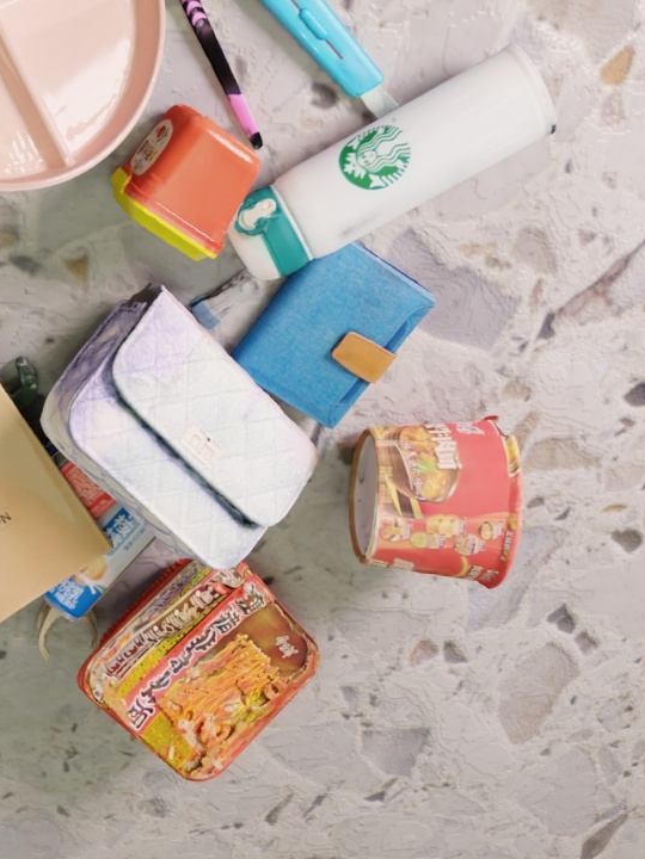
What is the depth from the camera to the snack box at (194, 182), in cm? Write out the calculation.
Edges: (111, 175), (222, 249)
True span parallel to the image plane ≈ 8.9 cm
Span in pixels = √((222 - 111)² + (249 - 175)²) = 133 px
Focal length ≈ 1100 px
Depth = focal length × true span / span in pixels = 1100 × 8.9 / 133 = 73.6 cm
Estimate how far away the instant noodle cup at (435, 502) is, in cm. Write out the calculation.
Edges: (349, 502), (522, 502)
True span parallel to the image plane ≈ 13.8 cm
Span in pixels = 522 - 349 = 173 px
Depth = focal length × true span / span in pixels = 1100 × 13.8 / 173 = 87.7 cm
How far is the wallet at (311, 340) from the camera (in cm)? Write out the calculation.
Edges: (383, 260), (273, 396)
True span parallel to the image plane ≈ 13.3 cm
Span in pixels = √((383 - 273)² + (396 - 260)²) = 175 px
Depth = focal length × true span / span in pixels = 1100 × 13.3 / 175 = 83.6 cm
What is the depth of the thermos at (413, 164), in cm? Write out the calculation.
Edges: (235, 251), (544, 82)
True span parallel to the image plane ≈ 24.0 cm
Span in pixels = √((544 - 235)² + (251 - 82)²) = 352 px
Depth = focal length × true span / span in pixels = 1100 × 24.0 / 352 = 75.0 cm
